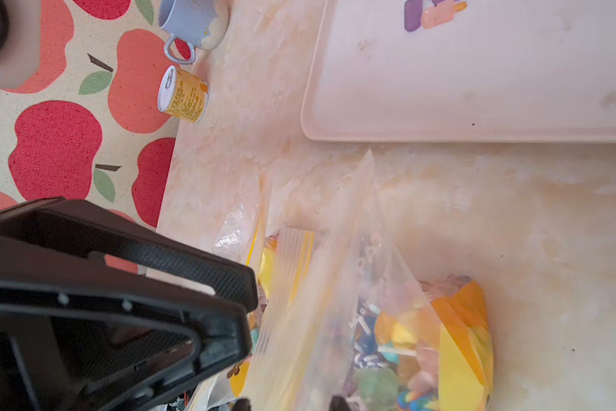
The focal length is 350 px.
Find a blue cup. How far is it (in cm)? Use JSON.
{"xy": [194, 16], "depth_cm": 55.8}
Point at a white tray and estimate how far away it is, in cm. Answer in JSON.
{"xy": [613, 36], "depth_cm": 19.3}
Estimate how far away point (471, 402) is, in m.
0.160
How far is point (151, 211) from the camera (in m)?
0.751
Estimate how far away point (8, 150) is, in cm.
59.0
